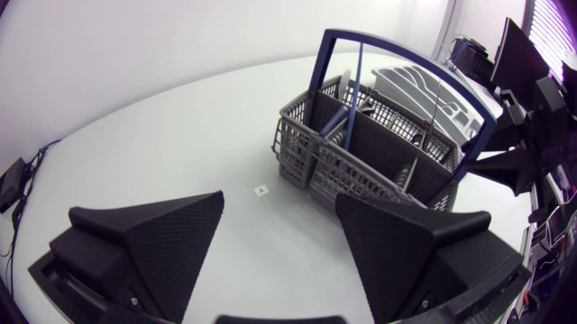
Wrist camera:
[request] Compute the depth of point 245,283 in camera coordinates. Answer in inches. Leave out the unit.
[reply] 7.9
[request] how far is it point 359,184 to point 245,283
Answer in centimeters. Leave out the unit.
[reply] 17.4
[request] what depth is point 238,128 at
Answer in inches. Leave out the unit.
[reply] 14.9
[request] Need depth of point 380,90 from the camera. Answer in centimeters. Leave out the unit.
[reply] 49.2
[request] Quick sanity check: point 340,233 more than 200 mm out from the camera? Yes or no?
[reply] Yes.
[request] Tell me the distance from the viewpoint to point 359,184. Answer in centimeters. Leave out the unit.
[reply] 19.5
